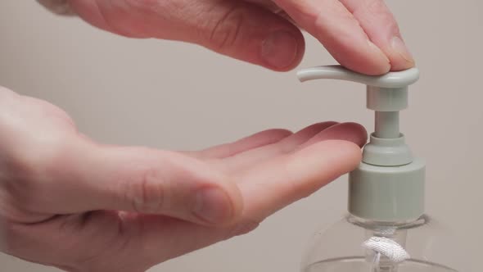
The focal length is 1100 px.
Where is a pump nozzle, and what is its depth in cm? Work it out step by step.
Pixel: (384, 149)
Opposite edges: (367, 75), (397, 219)
Size in the image = √((397 - 367)² + (219 - 75)²) = 147 px
Actual size ≈ 6.0 cm
Depth = focal length · actual size / size in the image = 1100 · 6.0 / 147 = 44.9 cm
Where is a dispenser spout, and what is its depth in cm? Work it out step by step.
Pixel: (360, 78)
Opposite edges: (297, 73), (418, 79)
Size in the image = √((418 - 297)² + (79 - 73)²) = 121 px
Actual size ≈ 4.8 cm
Depth = focal length · actual size / size in the image = 1100 · 4.8 / 121 = 43.6 cm
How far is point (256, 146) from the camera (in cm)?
46.5
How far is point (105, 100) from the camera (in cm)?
65.3
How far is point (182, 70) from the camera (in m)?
0.65
